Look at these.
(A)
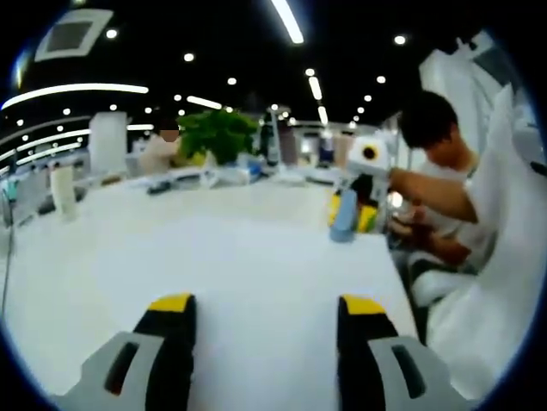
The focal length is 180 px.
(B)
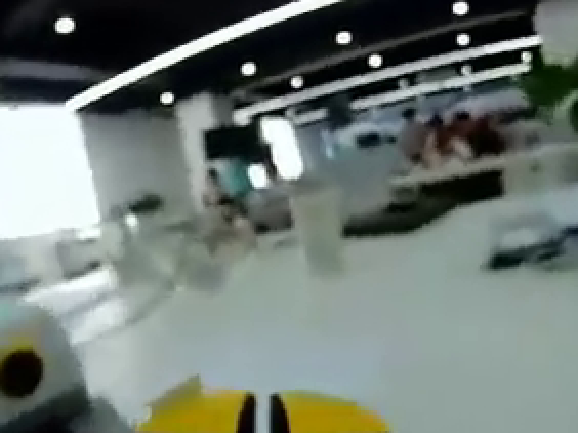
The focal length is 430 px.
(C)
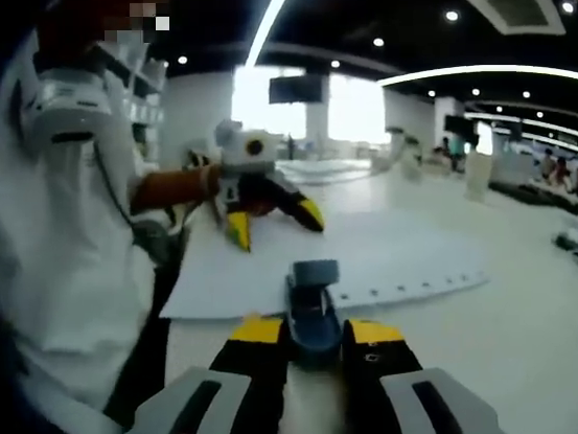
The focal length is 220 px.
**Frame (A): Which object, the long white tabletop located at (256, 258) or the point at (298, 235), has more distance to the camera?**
the point at (298, 235)

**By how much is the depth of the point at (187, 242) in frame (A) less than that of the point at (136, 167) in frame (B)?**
201.5 in

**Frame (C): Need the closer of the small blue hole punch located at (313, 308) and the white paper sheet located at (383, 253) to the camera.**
the small blue hole punch

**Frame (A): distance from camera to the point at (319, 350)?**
roughly 3.2 in

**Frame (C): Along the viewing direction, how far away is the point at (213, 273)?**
roughly 7.4 in

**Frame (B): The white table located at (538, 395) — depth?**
roughly 9.2 in

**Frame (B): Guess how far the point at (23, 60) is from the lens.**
roughly 158.8 in

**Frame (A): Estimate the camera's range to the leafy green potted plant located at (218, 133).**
roughly 20.3 in

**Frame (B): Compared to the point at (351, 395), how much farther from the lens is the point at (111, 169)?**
roughly 199.3 in

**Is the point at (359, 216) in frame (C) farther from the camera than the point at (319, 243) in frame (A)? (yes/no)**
yes

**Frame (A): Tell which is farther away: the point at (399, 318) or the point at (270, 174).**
the point at (270, 174)

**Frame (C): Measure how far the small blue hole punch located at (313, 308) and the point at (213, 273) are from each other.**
roughly 4.3 in

